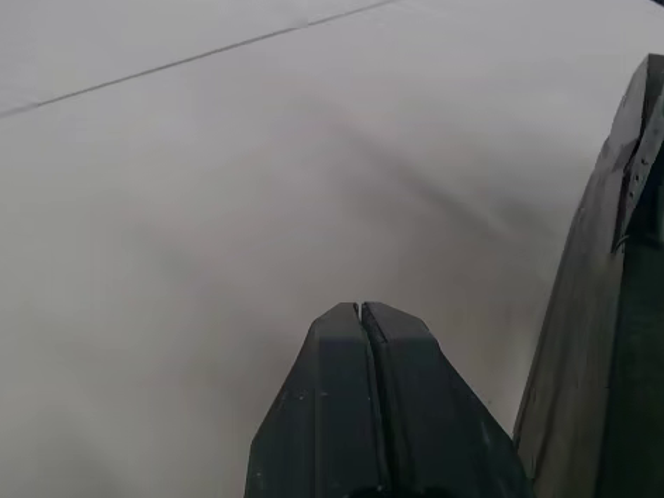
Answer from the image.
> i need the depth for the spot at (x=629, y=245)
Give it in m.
0.116 m
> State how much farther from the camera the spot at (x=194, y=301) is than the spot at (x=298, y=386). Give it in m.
0.107 m
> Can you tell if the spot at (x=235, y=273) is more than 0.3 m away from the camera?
No
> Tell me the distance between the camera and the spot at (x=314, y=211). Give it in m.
0.220 m
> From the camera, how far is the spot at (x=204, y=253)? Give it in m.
0.191 m
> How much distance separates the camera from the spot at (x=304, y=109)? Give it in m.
0.273 m
